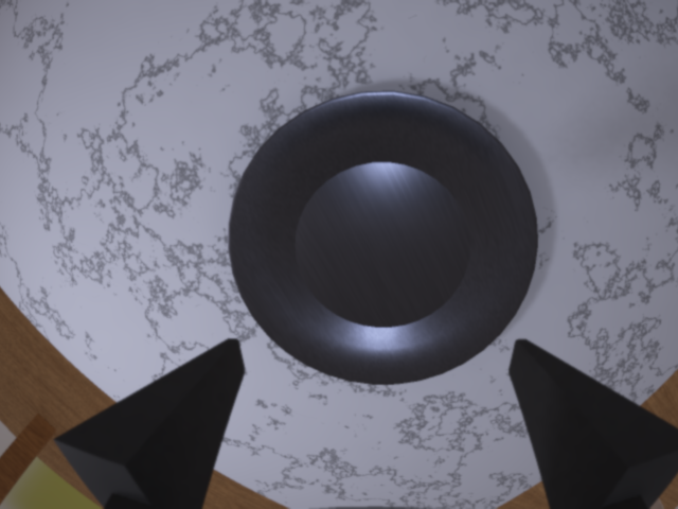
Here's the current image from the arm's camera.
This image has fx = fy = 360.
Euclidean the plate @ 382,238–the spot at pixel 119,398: 418 mm.
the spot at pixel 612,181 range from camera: 238 mm.
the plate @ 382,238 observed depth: 279 mm.
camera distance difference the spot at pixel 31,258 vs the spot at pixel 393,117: 112 mm.
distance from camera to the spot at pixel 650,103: 207 mm.
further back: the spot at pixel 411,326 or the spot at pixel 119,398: The spot at pixel 119,398.
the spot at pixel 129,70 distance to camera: 256 mm.
